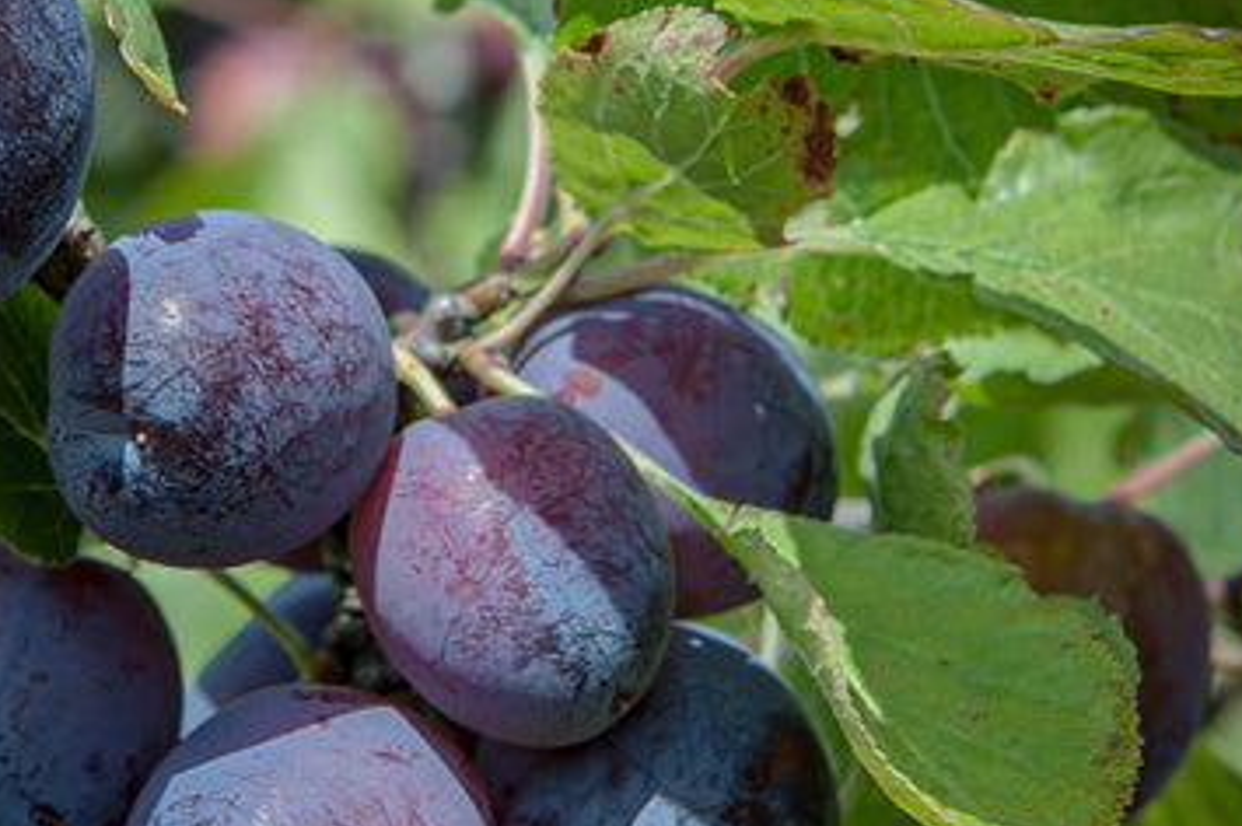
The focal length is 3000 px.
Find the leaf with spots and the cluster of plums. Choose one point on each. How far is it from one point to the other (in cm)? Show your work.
Leaf with spots: pixel (683, 138), depth ~ 29.9 cm
Cluster of plums: pixel (397, 551), depth ~ 29.3 cm
Offset in the image plane ~ 5.0 cm
Depth offset = 29.9 - 29.3 = 0.6 cm
Straight-line distance = sqrt(offset in the image plane**2 + depth offset**2) = sqrt(5.0**2 + 0.6**2) = 5.0 cm
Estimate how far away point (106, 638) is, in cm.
30.5
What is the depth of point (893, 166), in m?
0.34
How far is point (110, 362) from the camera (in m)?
0.28
